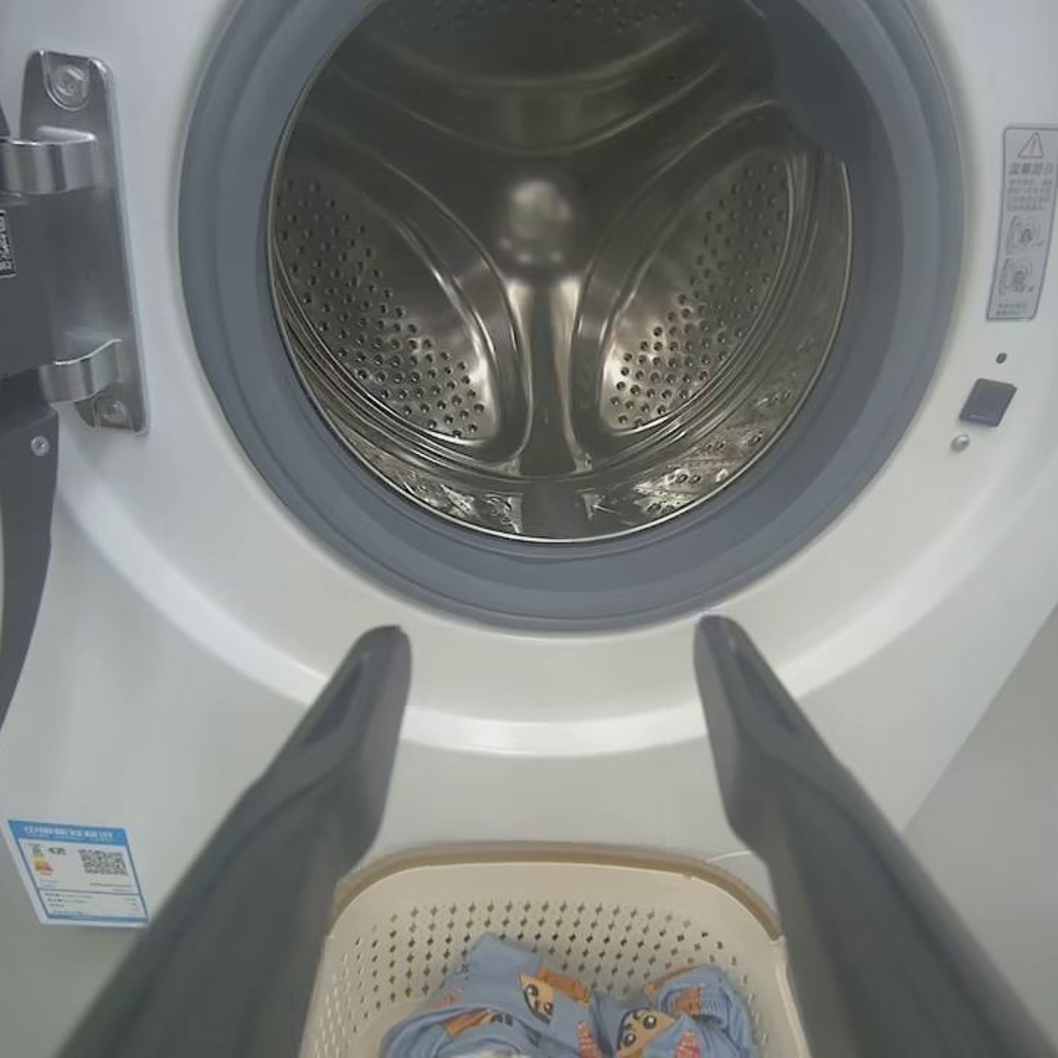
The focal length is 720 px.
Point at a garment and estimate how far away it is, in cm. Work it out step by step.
Pixel: (516, 1008)
Endpoints: (437, 996), (739, 996)
Size in pixels = 739 - 437 = 302 px
Real size ≈ 19.1 cm
Depth = focal length * real size / size in pixels = 720 * 19.1 / 302 = 45.5 cm
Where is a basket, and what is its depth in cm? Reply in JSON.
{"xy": [626, 916], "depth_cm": 49.9}
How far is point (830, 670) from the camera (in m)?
0.42
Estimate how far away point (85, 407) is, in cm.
30.4
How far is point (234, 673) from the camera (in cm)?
37.1
